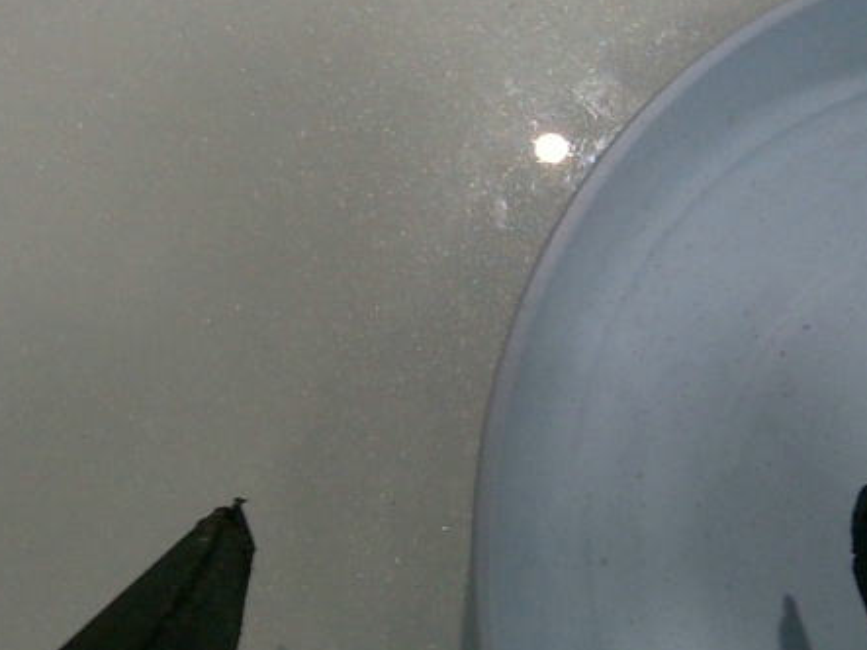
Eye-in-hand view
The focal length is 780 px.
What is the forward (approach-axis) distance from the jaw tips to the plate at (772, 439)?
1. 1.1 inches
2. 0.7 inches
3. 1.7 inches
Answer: 1.
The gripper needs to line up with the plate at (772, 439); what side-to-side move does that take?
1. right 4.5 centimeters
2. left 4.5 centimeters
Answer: 1.
